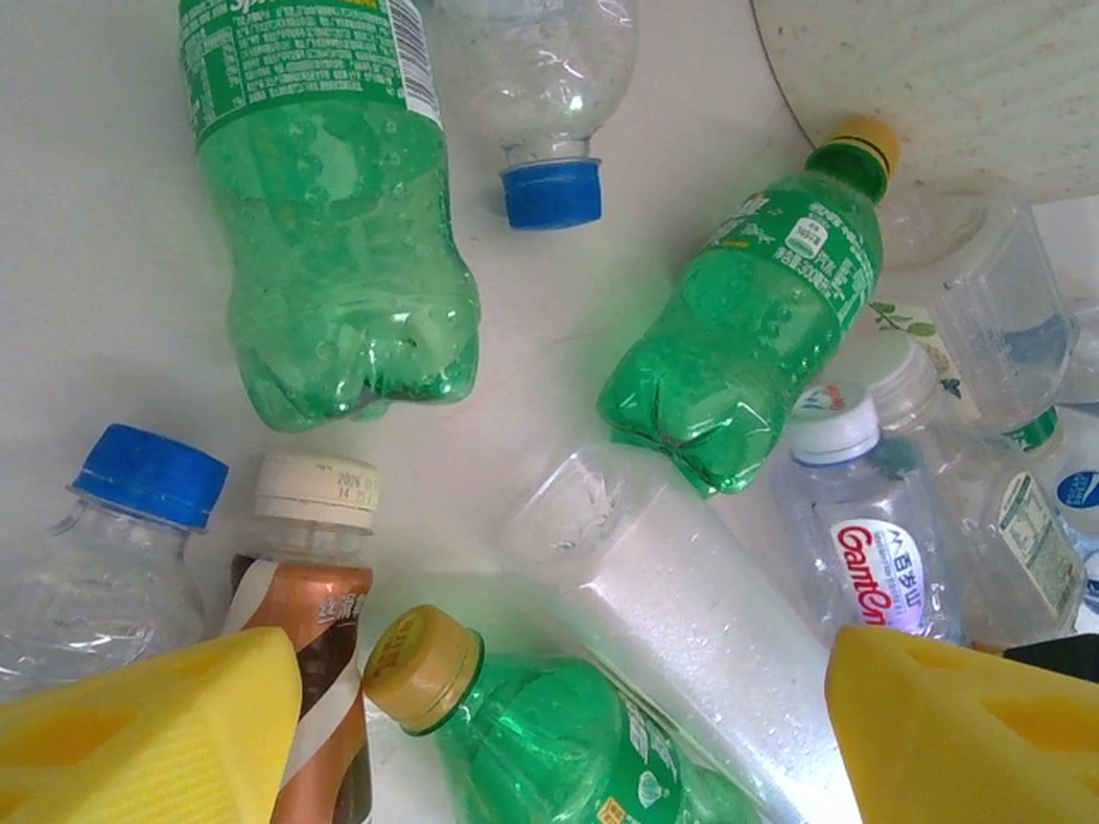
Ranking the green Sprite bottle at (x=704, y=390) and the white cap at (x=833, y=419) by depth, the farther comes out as the white cap.
